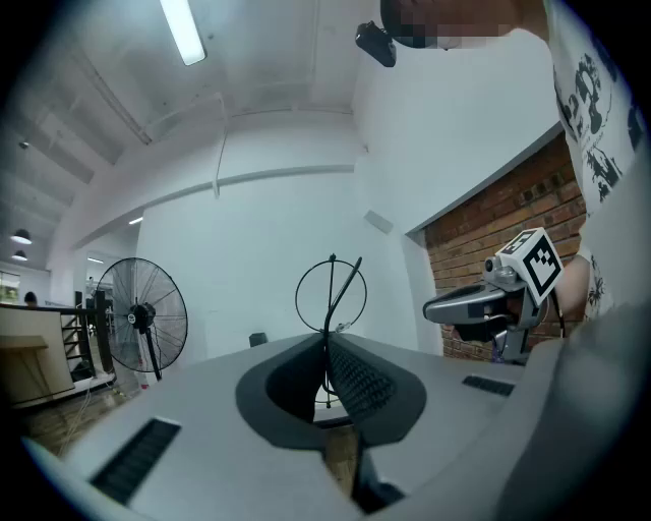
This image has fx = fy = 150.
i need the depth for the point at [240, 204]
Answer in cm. 118.7 centimeters from the camera.
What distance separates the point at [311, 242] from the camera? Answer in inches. Maybe 46.4 inches.
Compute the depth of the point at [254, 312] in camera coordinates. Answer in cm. The point at [254, 312] sits about 103.4 centimeters away.
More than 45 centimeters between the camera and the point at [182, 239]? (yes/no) Yes.
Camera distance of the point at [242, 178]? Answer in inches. Roughly 48.1 inches.
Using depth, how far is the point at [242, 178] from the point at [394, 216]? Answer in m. My estimate is 1.360 meters.
